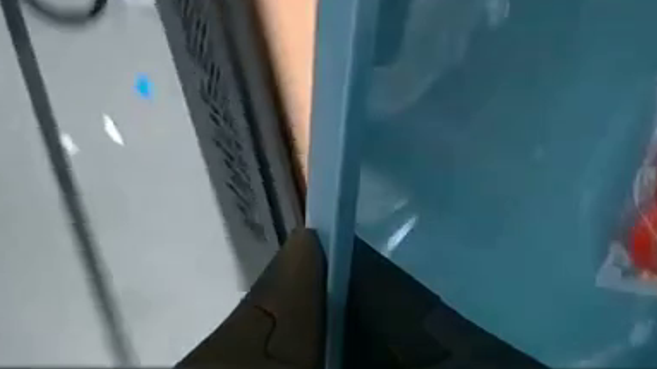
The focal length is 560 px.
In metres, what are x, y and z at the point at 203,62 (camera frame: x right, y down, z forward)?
(-0.067, -0.065, 0.288)

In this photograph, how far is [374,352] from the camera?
7.3 cm

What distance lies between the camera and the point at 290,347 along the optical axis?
6.2 centimetres

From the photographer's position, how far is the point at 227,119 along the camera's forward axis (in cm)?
28.7

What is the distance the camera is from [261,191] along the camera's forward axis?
288mm

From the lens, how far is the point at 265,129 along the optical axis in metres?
0.277

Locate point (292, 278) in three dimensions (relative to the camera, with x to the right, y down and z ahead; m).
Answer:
(-0.005, 0.013, 0.081)

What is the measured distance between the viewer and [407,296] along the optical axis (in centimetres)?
7.6

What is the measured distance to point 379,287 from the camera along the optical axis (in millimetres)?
79

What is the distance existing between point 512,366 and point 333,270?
0.107 feet

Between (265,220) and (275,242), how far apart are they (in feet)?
0.042

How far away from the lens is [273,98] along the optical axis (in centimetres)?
28.2

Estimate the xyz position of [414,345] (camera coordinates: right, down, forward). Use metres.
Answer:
(0.009, 0.018, 0.064)

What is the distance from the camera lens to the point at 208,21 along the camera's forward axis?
0.279 metres
